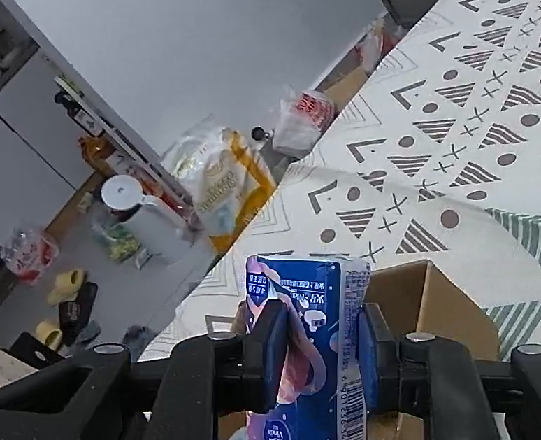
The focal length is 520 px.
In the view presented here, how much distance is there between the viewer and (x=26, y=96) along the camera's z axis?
7.343ft

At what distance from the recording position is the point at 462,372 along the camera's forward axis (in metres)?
0.082

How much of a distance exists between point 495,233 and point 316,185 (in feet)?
0.752

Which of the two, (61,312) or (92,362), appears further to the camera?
(61,312)

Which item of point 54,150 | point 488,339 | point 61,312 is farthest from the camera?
point 54,150

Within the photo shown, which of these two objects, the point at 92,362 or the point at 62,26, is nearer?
the point at 92,362

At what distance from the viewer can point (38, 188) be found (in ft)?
7.810

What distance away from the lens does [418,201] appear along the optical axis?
0.407 m

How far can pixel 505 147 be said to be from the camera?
40.3 cm

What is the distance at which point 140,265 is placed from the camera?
1.691 metres

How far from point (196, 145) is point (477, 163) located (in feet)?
3.238

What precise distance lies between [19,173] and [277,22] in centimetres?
154.6

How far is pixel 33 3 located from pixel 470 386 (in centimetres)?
137.5

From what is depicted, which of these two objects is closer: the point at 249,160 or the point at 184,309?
the point at 184,309

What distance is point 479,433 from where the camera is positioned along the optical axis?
0.063 metres

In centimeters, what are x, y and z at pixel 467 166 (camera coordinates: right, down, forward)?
(16.8, -4.5, 42.2)

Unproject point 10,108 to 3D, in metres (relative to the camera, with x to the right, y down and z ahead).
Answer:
(-1.243, -0.500, 2.213)

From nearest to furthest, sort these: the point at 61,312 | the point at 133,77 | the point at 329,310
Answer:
the point at 329,310 → the point at 133,77 → the point at 61,312

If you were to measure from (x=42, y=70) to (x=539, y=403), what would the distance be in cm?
255.6

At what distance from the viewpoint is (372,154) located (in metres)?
0.514

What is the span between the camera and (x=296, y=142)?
143.8cm

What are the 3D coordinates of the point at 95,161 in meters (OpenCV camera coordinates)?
(-0.778, -0.250, 2.212)

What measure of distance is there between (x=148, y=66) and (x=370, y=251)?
1088mm
